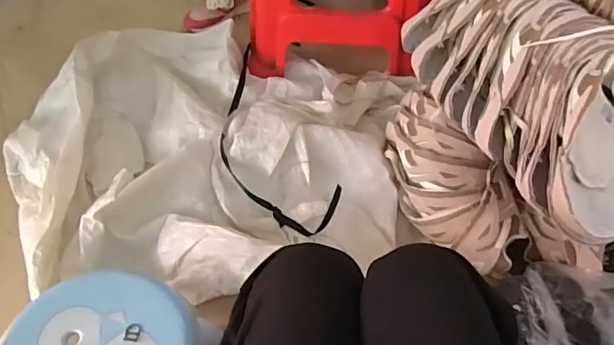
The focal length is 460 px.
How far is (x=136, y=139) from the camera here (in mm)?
884

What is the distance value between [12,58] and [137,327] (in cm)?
82.9

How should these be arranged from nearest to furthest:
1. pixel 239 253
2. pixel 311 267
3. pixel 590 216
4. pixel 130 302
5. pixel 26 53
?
pixel 311 267 < pixel 590 216 < pixel 130 302 < pixel 239 253 < pixel 26 53

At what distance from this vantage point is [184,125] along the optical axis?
2.900ft

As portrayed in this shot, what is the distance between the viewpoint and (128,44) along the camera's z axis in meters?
1.022

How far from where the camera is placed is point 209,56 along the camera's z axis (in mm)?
1007

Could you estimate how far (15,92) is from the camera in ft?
3.224

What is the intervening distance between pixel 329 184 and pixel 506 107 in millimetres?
334

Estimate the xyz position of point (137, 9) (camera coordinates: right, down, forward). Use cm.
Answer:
(-42.7, -41.0, 114.1)

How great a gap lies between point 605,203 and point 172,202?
2.052 ft

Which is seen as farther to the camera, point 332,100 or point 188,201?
point 332,100

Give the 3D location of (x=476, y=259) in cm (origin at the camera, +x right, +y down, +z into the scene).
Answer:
(26.1, 13.4, 70.8)

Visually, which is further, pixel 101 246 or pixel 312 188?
pixel 312 188

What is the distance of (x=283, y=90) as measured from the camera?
3.130 feet

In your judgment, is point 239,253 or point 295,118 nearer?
point 239,253

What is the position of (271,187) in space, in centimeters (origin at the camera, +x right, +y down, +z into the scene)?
(-6.3, 2.6, 81.5)

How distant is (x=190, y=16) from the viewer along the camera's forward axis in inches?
41.74

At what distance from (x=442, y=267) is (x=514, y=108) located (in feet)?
1.123

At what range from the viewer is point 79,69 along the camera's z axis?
35.47 inches

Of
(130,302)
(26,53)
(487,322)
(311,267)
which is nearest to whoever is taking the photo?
(487,322)

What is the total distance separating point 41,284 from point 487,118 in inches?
27.80

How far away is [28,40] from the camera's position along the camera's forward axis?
1081 millimetres

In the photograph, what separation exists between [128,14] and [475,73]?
864 mm
